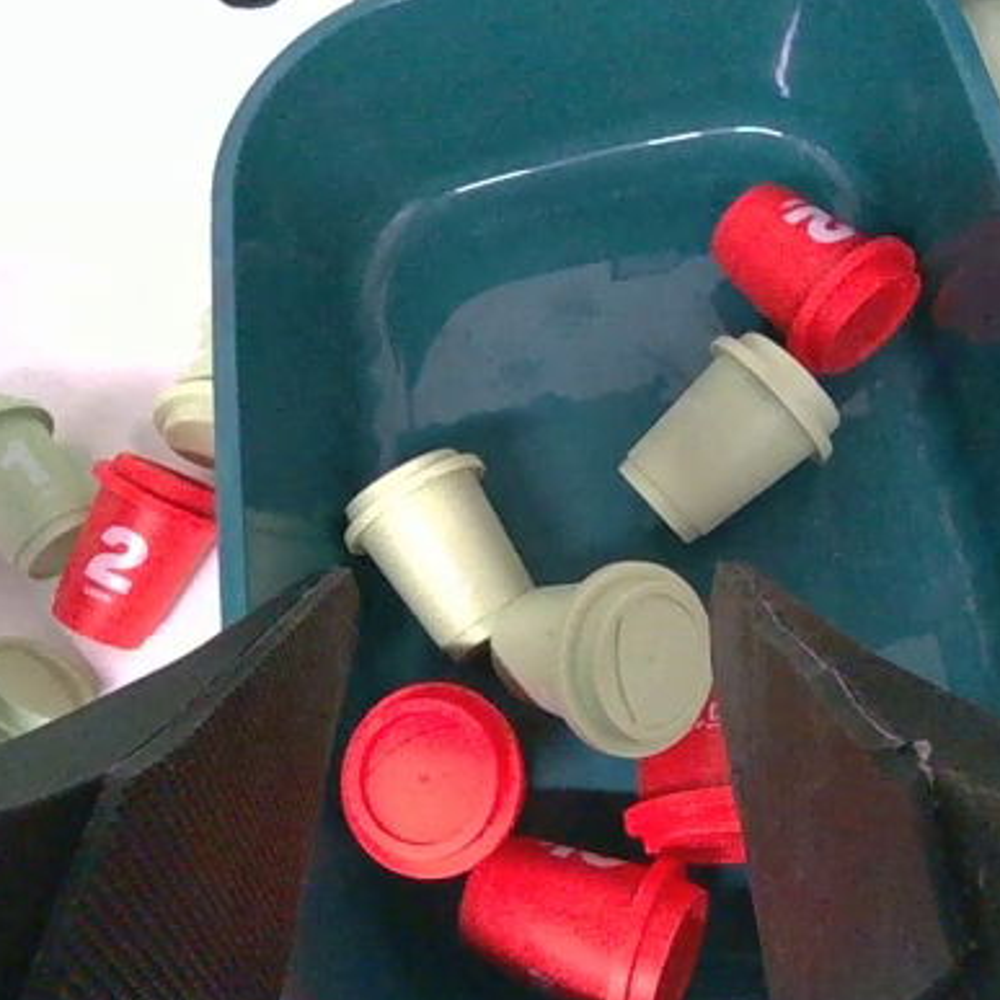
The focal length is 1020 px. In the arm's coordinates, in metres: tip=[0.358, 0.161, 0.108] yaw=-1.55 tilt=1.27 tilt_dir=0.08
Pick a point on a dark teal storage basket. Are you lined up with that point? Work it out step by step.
Dark teal storage basket: pixel (476, 184)
Going straight down, the gripper lands at: (552, 664)
Offset right in the image ≈ -0.026 m
Offset up in the image ≈ 0.142 m
Image right, in the arm's axes = (cos(yaw), sin(yaw)) = (cos(-1.55), sin(-1.55)) = (0.021, -1.000)
Image up, in the arm's axes = (-sin(yaw), cos(yaw)) = (1.000, 0.021)
Move = offset right × image right + offset up × image up = -0.026 × (0.021, -1.000) + 0.142 × (1.000, 0.021) = (0.141, 0.029) m
Goal = tip + move = (0.358, 0.161) + (0.141, 0.029) = (0.499, 0.190) m
Distance to move = √(0.141² + 0.029²) = 0.144 m
Lined up (within 0.02 m)? 0.144 ≥ 0.02, so no
